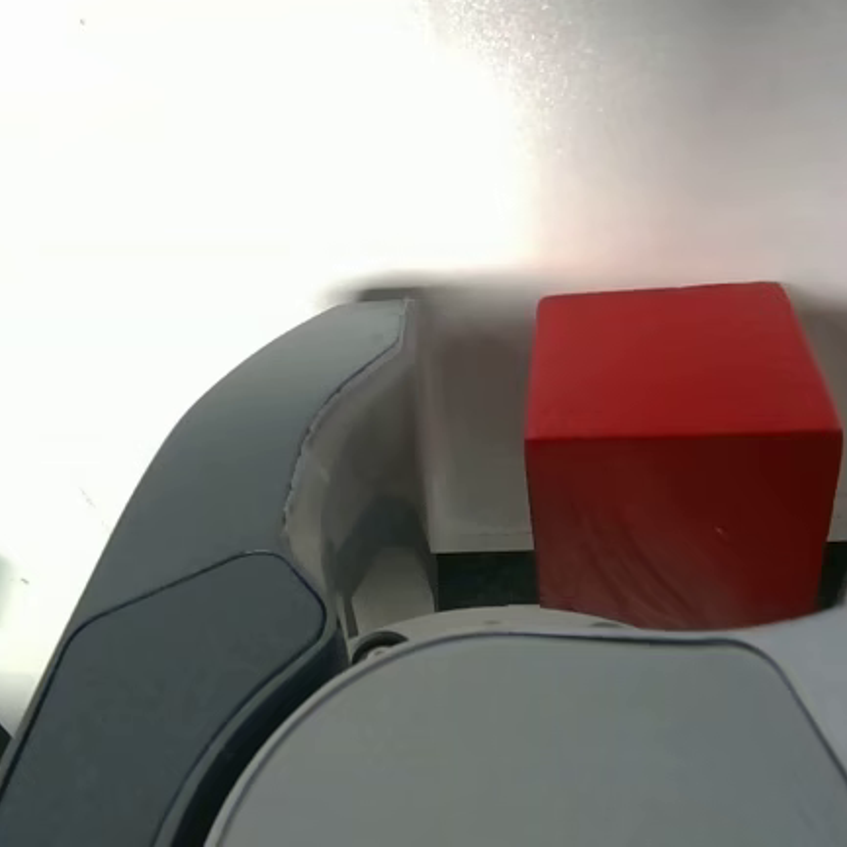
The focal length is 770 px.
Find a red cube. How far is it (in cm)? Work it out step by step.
Position in the image: (679, 437)
Edge pixels: (525, 455), (840, 455)
Span in the image = 840 − 525 = 315 px
Real span ≈ 3.9 cm
Distance = focal length × real span / span in the image = 770 × 3.9 / 315 = 9.5 cm
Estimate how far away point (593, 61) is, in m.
0.111
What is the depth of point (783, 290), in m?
0.121
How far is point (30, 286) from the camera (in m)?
0.154
